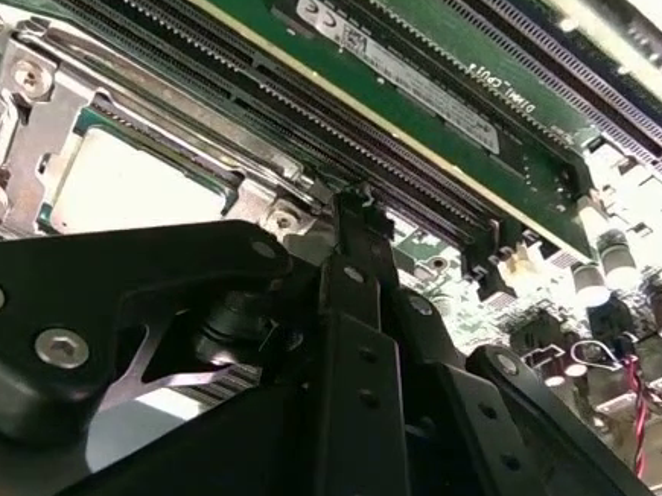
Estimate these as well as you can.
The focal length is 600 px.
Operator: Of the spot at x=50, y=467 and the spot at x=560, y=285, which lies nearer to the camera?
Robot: spot at x=50, y=467
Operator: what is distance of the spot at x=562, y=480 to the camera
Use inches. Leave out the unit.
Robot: 3.8
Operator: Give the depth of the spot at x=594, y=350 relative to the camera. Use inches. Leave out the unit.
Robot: 7.3
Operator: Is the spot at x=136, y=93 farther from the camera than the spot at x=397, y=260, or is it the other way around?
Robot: spot at x=397, y=260
